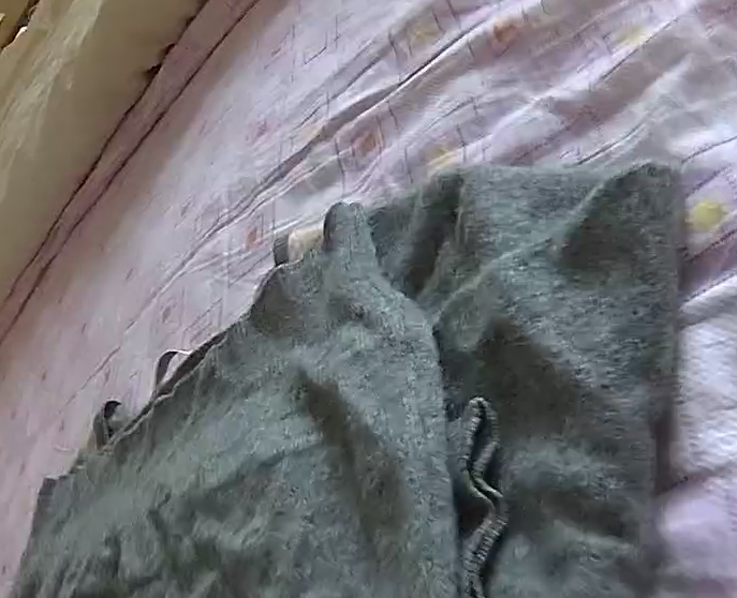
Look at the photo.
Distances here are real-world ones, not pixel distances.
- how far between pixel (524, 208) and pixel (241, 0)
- 47.4 cm
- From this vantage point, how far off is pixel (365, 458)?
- 21.2 cm
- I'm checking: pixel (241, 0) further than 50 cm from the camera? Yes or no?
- Yes
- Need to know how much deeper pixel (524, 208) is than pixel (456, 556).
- 5.4 cm
